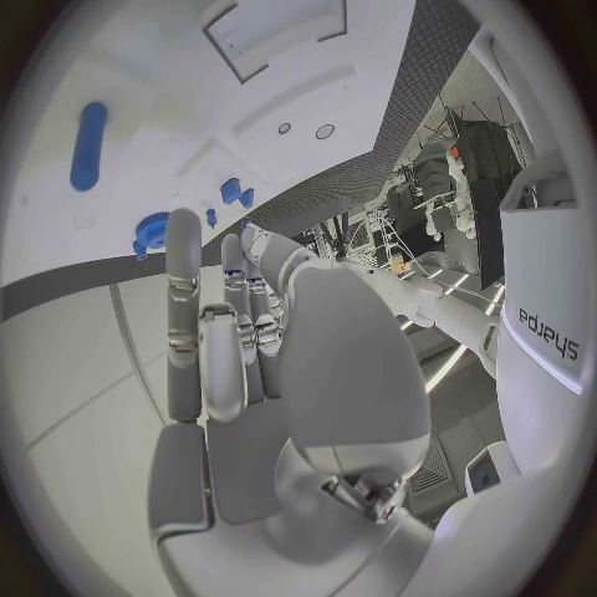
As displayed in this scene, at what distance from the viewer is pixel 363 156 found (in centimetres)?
22.7

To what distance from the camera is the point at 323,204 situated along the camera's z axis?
0.41 metres

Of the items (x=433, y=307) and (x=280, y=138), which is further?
(x=433, y=307)

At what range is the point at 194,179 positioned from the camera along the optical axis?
0.14m

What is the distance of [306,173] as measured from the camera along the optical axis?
22.1 cm

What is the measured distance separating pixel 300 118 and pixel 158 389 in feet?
3.70

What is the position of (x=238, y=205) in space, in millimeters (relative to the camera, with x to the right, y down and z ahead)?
(-84, -114, 236)

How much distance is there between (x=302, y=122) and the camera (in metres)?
0.13

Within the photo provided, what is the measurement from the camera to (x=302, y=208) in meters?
0.38

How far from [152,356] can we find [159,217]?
969mm

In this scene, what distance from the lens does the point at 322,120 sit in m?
0.13

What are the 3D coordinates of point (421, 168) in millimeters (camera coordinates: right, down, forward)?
(1094, -885, 1014)

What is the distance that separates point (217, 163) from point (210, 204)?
72 mm

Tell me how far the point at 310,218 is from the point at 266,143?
35.3 cm

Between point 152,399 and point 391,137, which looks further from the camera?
point 152,399

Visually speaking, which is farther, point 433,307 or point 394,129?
point 433,307

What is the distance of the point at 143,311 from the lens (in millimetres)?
745
